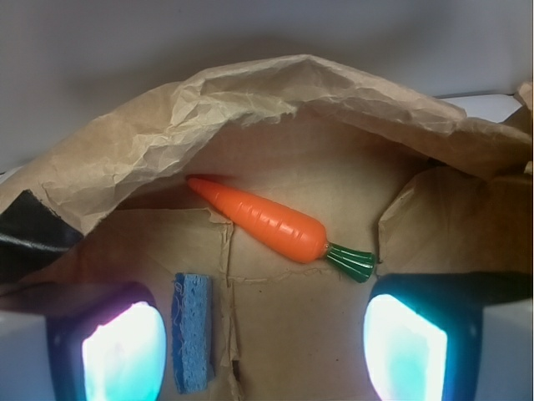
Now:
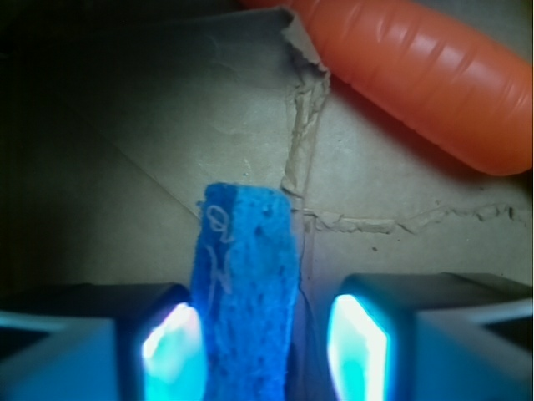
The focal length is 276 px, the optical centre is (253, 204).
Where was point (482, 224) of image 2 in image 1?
[308, 277]
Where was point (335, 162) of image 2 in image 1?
[241, 256]
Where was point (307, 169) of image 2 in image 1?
[229, 259]
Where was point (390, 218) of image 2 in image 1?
[265, 278]
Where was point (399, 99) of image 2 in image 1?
[260, 234]
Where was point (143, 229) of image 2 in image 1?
[162, 289]
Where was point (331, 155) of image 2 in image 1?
[239, 253]
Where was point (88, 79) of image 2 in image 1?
[130, 225]
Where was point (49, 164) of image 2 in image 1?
[117, 264]
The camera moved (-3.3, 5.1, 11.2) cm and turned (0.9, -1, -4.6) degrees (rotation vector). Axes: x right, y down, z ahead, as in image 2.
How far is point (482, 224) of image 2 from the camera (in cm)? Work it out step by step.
Match in image 1: (308, 277)
Lens distortion: too large to triangulate
Depth ≈ 8.0 cm
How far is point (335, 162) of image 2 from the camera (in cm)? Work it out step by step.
Match in image 1: (241, 256)
Lens distortion: small
With the camera's turn undone = (241, 256) rotated by (-0.9, 1, 4.6) degrees = (241, 260)
Shift in y = 260 - 162 = 98 px
Pixels from centre = 260 - 204 = 56 px
Depth = (focal length · move down - pixels from centre · move ahead) / shift = (276 · 5.1 - 56 · 11.2) / 98 = (1407.6 - 627.2) / 98 = 780.4 / 98 = 8.0 cm
